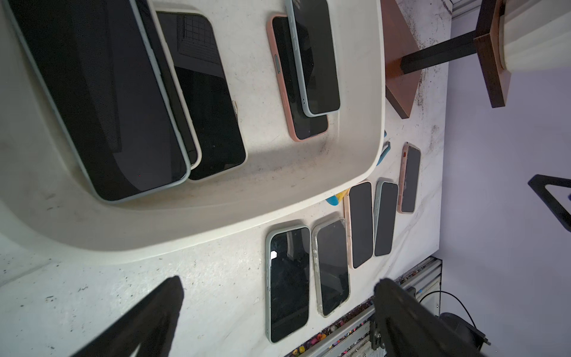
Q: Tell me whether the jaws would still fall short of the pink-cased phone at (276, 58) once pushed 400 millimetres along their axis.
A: No.
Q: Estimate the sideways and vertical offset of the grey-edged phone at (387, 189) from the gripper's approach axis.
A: To line the gripper up with the grey-edged phone at (387, 189) in its own frame, it should move 232 millimetres right and 132 millimetres down.
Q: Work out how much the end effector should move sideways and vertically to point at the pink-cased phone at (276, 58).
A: The move is 5 millimetres left and 97 millimetres up.
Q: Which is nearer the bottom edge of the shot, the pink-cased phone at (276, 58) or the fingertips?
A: The fingertips are closer to the bottom edge than the pink-cased phone at (276, 58).
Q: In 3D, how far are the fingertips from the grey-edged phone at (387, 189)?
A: My estimate: 411 millimetres.
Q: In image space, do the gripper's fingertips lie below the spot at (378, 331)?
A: No.
